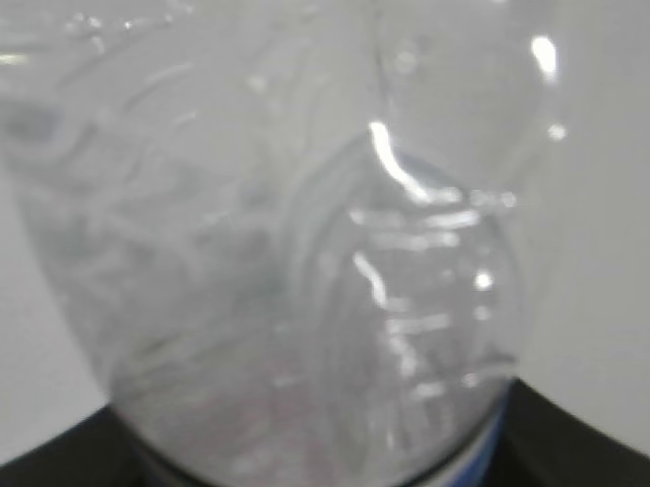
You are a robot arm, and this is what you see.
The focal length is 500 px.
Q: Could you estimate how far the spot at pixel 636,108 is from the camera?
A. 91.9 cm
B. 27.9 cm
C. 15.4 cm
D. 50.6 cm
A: B.
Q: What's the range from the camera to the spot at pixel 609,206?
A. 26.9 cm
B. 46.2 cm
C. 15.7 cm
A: A.
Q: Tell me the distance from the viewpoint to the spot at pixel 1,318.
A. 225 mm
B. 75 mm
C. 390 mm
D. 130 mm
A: A.
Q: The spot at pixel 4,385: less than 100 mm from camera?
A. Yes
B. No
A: B.
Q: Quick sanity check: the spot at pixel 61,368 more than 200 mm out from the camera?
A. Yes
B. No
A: A.
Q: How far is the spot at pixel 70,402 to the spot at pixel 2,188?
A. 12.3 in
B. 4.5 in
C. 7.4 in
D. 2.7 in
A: B.
